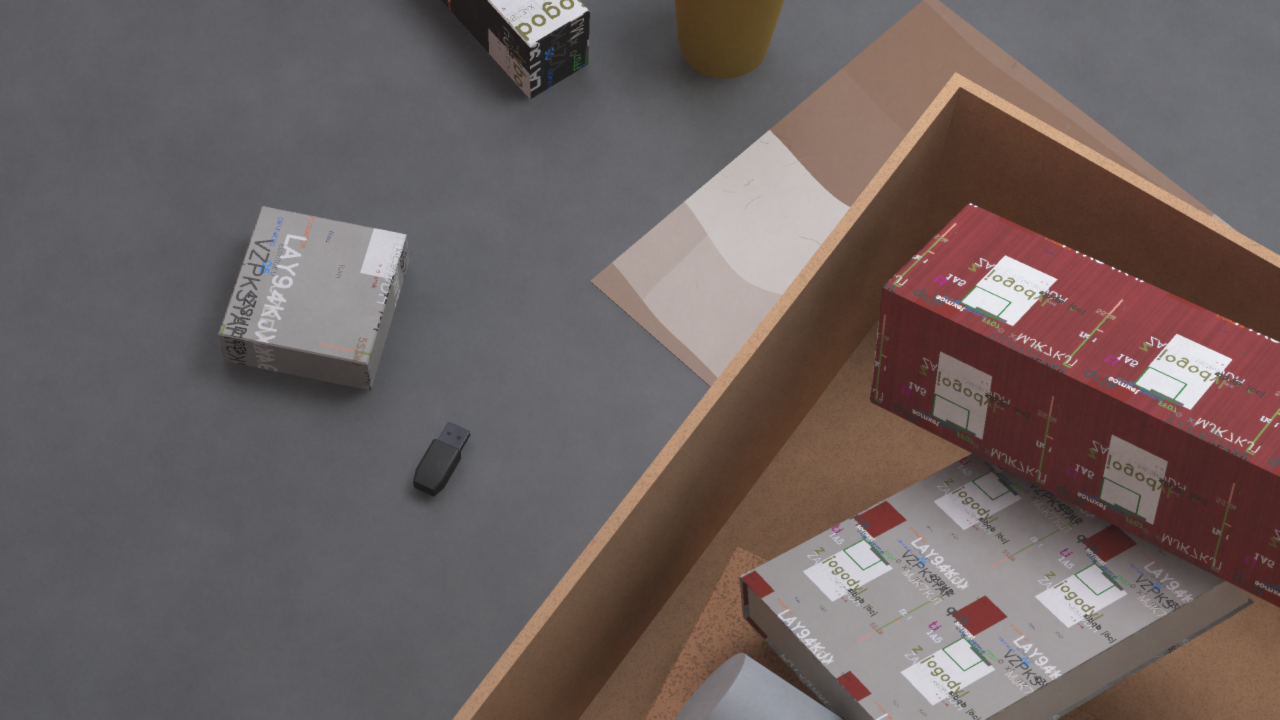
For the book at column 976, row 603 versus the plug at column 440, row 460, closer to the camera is the book.
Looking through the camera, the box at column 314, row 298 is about 114.4 centimetres away.
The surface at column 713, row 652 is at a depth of 101.1 centimetres.
